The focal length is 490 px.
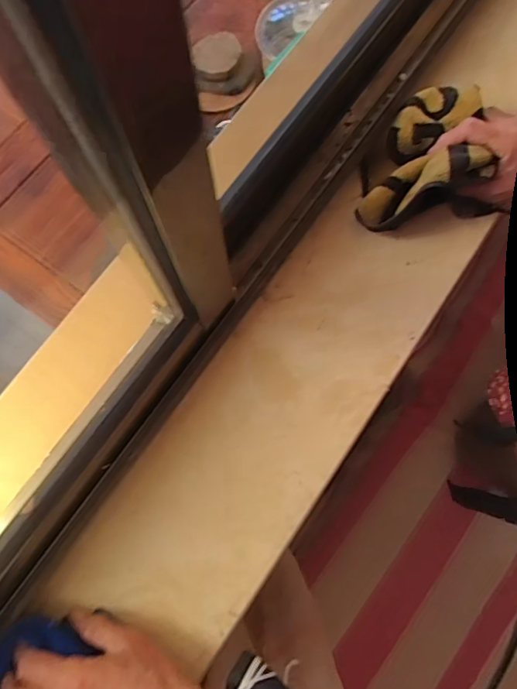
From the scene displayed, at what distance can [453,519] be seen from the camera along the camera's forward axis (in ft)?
2.717

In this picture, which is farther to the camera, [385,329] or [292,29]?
[292,29]

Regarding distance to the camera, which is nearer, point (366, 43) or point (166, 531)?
point (166, 531)

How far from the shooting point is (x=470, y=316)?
94.2cm

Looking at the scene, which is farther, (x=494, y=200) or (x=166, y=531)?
(x=494, y=200)

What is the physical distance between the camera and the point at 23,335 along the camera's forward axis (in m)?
1.413

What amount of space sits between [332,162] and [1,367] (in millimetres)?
1260

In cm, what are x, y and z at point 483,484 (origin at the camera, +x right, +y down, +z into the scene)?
(38.1, 23.7, 82.5)

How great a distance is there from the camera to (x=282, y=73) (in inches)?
21.62

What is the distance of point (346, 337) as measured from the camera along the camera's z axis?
1.568 feet

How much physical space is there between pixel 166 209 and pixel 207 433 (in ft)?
0.695

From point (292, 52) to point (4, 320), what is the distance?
1.201 meters

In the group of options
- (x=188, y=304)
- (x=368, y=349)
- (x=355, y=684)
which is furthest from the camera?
(x=355, y=684)

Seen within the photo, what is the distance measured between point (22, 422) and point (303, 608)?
456 millimetres

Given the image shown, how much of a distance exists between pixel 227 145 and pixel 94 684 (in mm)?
516

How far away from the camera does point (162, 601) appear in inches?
16.50

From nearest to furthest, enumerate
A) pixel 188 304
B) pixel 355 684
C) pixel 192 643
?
pixel 188 304
pixel 192 643
pixel 355 684

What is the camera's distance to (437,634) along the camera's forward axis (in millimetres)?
763

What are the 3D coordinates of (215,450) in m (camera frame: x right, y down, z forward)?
(-0.039, 0.098, 0.448)

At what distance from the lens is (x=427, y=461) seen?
0.867 meters

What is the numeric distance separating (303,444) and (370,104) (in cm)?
35.7

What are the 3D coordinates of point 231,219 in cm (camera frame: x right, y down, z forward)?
(-2.4, -10.9, 42.6)

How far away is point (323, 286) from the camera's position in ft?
1.607
